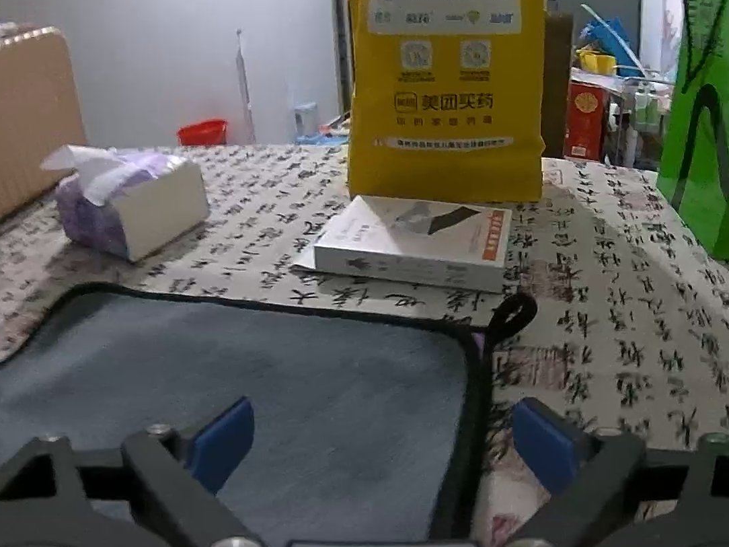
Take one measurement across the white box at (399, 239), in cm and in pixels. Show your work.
True size ≈ 13.4 cm
Edge pixels: (322, 231), (506, 252)
Size in pixels = √((506 - 322)² + (252 - 231)²) = 185 px
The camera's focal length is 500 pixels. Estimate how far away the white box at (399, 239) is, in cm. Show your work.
Distance from the camera = focal length · true size / size in pixels = 500 · 13.4 / 185 = 36.2 cm
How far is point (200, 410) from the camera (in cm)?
23.0
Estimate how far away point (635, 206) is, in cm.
44.5
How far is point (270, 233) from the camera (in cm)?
42.8
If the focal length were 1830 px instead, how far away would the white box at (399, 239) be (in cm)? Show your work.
Distance from the camera = focal length · true size / size in pixels = 1830 · 13.4 / 185 = 132.6 cm
